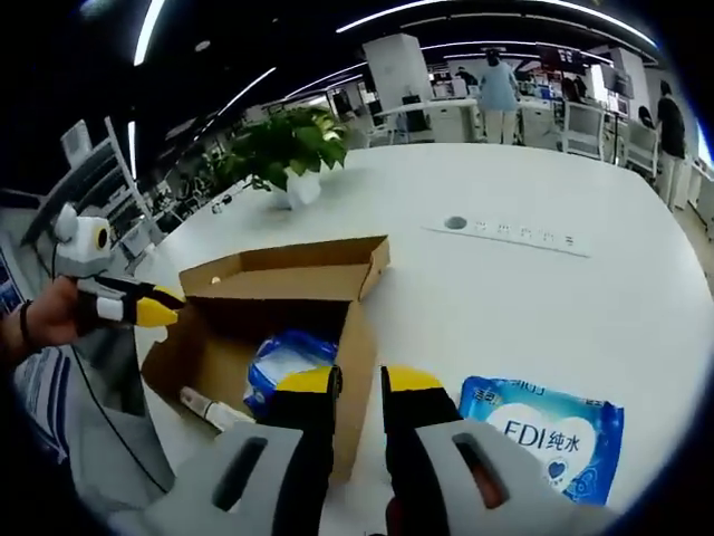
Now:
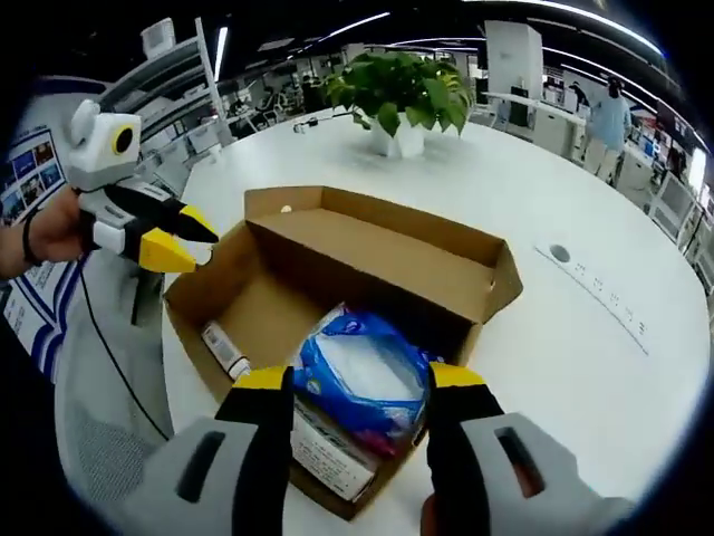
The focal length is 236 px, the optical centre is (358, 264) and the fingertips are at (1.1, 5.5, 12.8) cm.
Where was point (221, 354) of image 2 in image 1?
[196, 406]
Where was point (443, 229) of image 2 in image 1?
[336, 249]
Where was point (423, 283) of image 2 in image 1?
[314, 291]
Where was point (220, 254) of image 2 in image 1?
[177, 327]
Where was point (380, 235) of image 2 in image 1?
[289, 273]
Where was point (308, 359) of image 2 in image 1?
[252, 379]
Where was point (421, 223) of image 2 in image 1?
[316, 252]
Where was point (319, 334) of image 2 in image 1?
[256, 359]
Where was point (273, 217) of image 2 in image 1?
[207, 288]
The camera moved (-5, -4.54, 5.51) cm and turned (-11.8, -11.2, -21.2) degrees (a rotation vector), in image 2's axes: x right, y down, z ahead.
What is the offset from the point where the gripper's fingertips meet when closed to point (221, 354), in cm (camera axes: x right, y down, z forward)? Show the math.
In image 1: (196, 406)
Lens distortion: too large to triangulate
Estimated depth ≈ 21.1 cm
Right of the camera ≈ -14.8 cm
Down from the camera ≈ 9.8 cm
Offset = (right, down, depth) - fingertips = (-14.8, 9.8, 21.1) - (1.1, 5.5, 12.8) = (-15.9, 4.3, 8.3) cm
Between the fingers? no
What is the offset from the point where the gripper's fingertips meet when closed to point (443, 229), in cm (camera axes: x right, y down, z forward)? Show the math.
In image 1: (336, 249)
Lens distortion: too large to triangulate
Estimated depth ≈ 28.6 cm
Right of the camera ≈ 10.9 cm
Down from the camera ≈ -4.4 cm
Offset = (right, down, depth) - fingertips = (10.9, -4.4, 28.6) - (1.1, 5.5, 12.8) = (9.8, -9.9, 15.8) cm
Between the fingers? no
